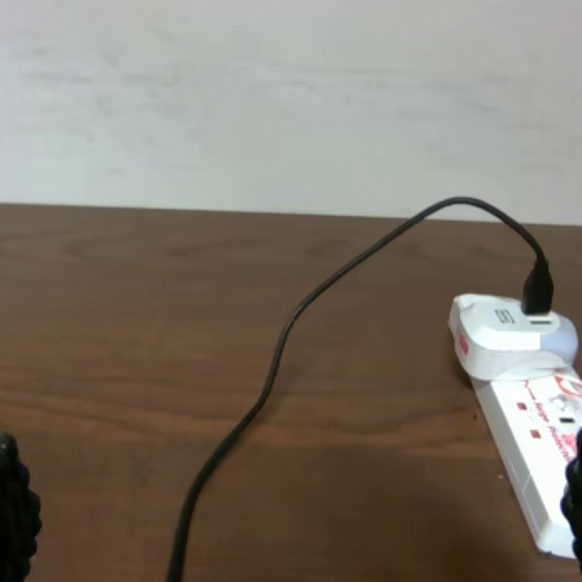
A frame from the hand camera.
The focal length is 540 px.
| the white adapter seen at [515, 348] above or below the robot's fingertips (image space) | above |
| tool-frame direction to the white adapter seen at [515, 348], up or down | down |
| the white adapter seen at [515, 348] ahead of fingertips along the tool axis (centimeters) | 21 |
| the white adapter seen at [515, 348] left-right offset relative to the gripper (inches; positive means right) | +5 |
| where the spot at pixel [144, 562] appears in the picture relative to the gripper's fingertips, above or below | below |
